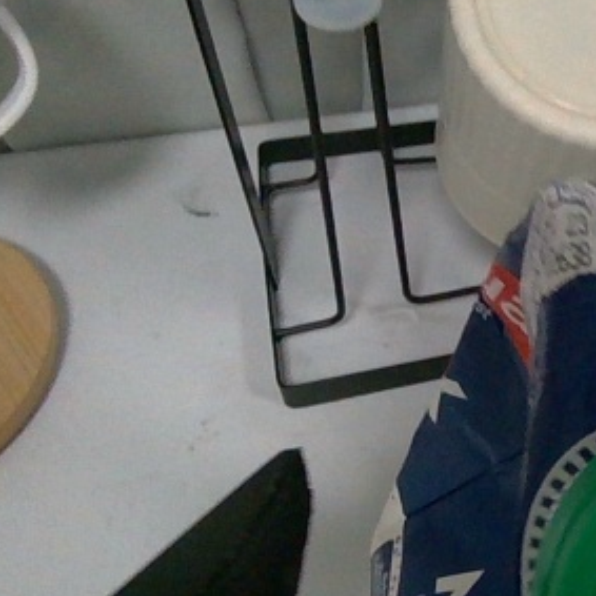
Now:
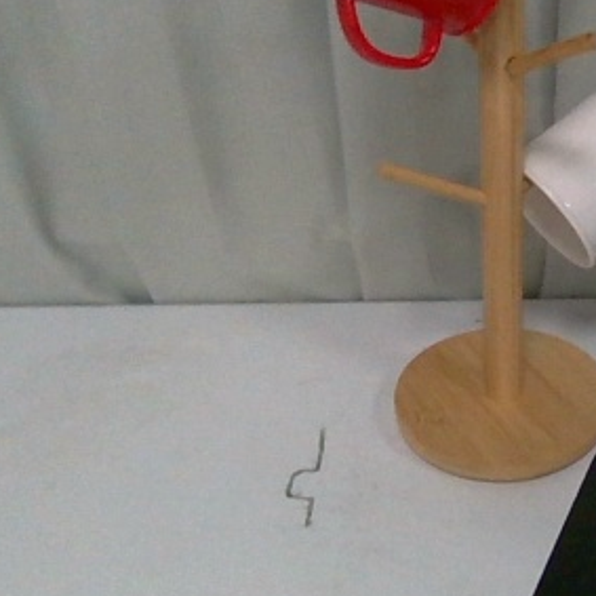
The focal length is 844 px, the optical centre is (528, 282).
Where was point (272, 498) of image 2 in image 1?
out of view
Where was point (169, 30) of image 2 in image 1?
out of view
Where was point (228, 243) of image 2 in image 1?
out of view
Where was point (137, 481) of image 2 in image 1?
out of view
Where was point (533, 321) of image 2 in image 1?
out of view
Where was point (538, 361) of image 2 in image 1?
out of view
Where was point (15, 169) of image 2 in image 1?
out of view
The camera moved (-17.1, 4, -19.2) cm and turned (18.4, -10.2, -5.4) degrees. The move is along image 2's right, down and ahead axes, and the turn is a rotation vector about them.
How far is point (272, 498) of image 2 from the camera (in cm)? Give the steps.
Same point in image 1: out of view, so can't triangulate
Estimated depth: about 44.3 cm
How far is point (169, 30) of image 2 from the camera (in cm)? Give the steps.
Same point in image 1: out of view, so can't triangulate
Estimated depth: about 44.8 cm
